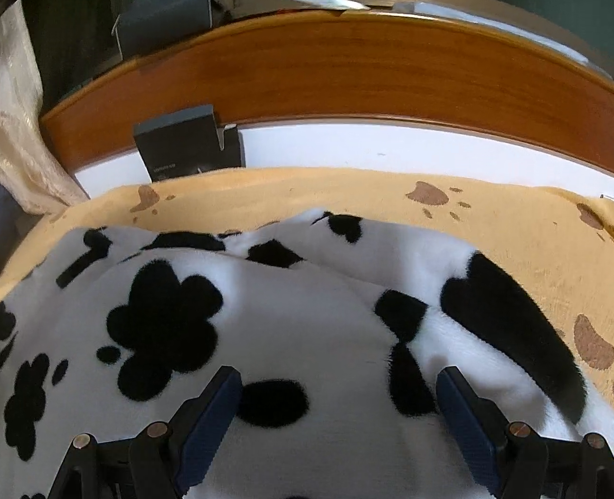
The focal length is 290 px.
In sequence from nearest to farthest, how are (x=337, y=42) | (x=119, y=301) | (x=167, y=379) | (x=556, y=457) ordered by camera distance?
(x=556, y=457) → (x=167, y=379) → (x=119, y=301) → (x=337, y=42)

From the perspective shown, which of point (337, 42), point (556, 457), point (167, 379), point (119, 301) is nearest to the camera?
point (556, 457)

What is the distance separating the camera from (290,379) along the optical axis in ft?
0.374

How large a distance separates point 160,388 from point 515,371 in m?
0.164

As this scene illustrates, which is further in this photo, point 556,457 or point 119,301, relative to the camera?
point 119,301

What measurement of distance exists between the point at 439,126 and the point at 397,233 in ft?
0.552

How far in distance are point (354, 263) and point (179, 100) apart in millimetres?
258

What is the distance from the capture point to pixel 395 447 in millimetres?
87

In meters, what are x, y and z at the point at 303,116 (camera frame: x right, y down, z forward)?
(-0.006, -0.131, 0.267)

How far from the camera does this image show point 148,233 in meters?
0.220

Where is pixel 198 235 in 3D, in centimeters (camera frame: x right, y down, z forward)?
(-8.1, -1.2, 20.8)

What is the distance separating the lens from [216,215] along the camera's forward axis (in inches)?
9.60

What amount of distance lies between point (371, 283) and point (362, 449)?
7.8 centimetres

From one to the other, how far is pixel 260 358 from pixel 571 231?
0.946 feet

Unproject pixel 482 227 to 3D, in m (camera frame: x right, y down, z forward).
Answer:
(0.138, -0.022, 0.203)

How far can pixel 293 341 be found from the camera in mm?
127

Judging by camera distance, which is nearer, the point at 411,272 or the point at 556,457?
the point at 556,457

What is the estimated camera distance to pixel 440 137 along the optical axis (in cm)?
25.4

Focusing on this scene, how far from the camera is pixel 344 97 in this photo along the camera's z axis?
0.247m

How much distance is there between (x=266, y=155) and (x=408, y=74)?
6.51 inches

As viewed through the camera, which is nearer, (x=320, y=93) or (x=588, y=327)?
(x=588, y=327)

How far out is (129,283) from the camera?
15.9cm

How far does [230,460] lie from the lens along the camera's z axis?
0.088 m
